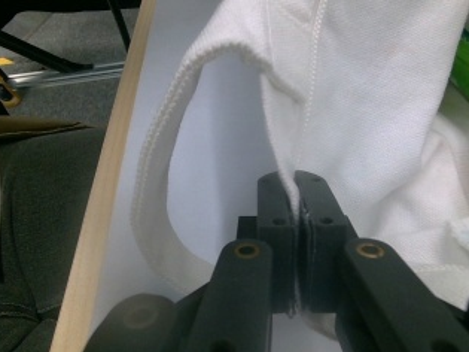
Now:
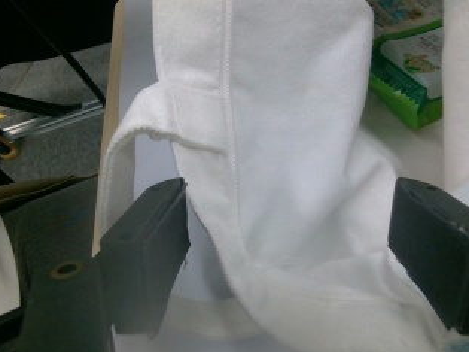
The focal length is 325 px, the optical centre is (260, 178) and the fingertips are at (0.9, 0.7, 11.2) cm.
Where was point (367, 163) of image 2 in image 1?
[433, 146]
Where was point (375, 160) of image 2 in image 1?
[440, 143]
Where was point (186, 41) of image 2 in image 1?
out of view
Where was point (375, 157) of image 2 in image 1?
[441, 140]
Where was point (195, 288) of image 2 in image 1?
[205, 244]
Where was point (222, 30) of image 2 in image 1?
out of view
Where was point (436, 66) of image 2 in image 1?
out of view
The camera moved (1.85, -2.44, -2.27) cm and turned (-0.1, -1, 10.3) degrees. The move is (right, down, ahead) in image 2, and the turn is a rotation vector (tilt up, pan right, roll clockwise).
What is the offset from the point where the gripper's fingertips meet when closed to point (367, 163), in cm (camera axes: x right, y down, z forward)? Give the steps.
Same point in image 1: (433, 146)
Lens distortion: small
With the camera's turn undone = (433, 146) rotated by (0.1, 1, -10.3) degrees = (432, 114)
Disparity in x = 432 - 367 = 65 px
Pixels from centre = 432 - 260 = 172 px
Depth = (focal length * move right - pixels from centre * move ahead) / disparity = (325 * 1.85 - 172 * (-2.27)) / 65 = (601.25 - (-390.44)) / 65 = 991.69 / 65 = 15.3 cm
Right of the camera = (x - centre x) * depth / focal length = (367 - 260) * 15.3 / 325 = 5.0 cm
Down from the camera = (y - centre y) * depth / focal length = (163 - 178) * 15.3 / 325 = -0.7 cm
Offset = (right, down, depth) - fingertips = (5.0, -0.7, 15.3) - (0.9, 0.7, 11.2) = (4.1, -1.4, 4.1) cm
Between the fingers? no
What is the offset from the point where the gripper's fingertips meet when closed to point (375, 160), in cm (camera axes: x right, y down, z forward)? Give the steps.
Same point in image 1: (440, 143)
Lens distortion: small
With the camera's turn undone = (440, 143) rotated by (0.1, 1, -10.3) degrees = (438, 110)
Disparity in x = 438 - 375 = 63 px
Pixels from centre = 438 - 260 = 178 px
Depth = (focal length * move right - pixels from centre * move ahead) / disparity = (325 * 1.85 - 178 * (-2.27)) / 63 = (601.25 - (-404.06)) / 63 = 1005.31 / 63 = 16.0 cm
Right of the camera = (x - centre x) * depth / focal length = (375 - 260) * 16.0 / 325 = 5.7 cm
Down from the camera = (y - centre y) * depth / focal length = (160 - 178) * 16.0 / 325 = -0.9 cm
Offset = (right, down, depth) - fingertips = (5.7, -0.9, 16.0) - (0.9, 0.7, 11.2) = (4.8, -1.6, 4.8) cm
Between the fingers? no
